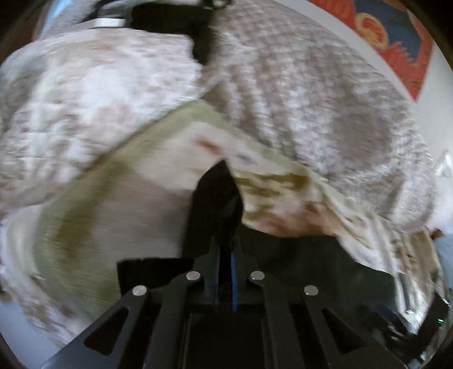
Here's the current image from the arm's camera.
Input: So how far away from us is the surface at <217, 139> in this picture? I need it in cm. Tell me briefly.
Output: Along the camera's viewing axis, the surface at <217, 139> is 34.0 centimetres out.
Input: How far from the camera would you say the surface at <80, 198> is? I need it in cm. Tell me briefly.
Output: The surface at <80, 198> lies at roughly 12.8 centimetres from the camera.
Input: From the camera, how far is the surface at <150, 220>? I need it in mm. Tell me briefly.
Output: From the viewpoint of this photo, the surface at <150, 220> is 158 millimetres away.
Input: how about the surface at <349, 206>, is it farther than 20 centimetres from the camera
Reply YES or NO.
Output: YES
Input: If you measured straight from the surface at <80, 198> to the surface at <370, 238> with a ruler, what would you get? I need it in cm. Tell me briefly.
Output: The distance from the surface at <80, 198> to the surface at <370, 238> is 63.7 centimetres.
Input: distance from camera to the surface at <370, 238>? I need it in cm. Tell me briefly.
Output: From where the picture was taken, the surface at <370, 238> is about 36.9 centimetres away.
